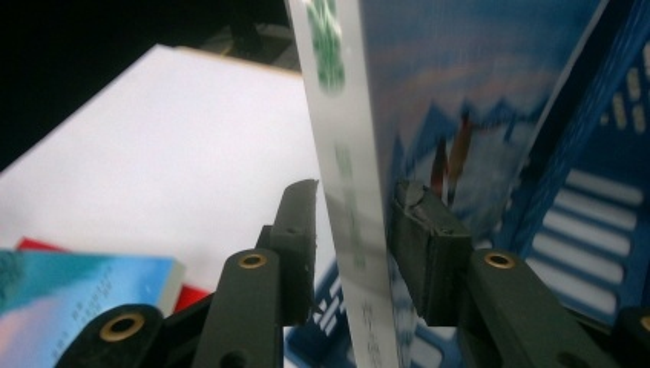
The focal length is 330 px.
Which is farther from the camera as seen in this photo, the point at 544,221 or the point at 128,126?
the point at 128,126

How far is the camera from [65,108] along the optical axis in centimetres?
102.0

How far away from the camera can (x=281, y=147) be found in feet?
1.224

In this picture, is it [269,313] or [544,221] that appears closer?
[269,313]

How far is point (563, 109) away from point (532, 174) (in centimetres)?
6.1

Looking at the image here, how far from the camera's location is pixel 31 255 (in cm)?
29.2

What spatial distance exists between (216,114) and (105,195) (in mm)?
161

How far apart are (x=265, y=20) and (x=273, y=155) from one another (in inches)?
54.52

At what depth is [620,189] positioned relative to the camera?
0.269m

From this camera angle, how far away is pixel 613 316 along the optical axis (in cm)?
21.9

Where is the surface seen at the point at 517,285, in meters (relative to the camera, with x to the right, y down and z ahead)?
(0.036, 0.019, 0.061)

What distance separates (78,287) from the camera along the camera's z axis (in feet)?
0.863

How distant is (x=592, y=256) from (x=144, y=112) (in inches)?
20.43

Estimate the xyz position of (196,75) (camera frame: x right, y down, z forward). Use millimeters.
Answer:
(-187, -159, 488)

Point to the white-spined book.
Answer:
(348, 184)

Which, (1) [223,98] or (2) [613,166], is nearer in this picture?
(2) [613,166]

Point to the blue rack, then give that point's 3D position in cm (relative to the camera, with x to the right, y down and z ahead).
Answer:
(612, 190), at (23.5, 0.5, 27.0)

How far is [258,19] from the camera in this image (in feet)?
5.028

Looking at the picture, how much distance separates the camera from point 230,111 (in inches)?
16.78
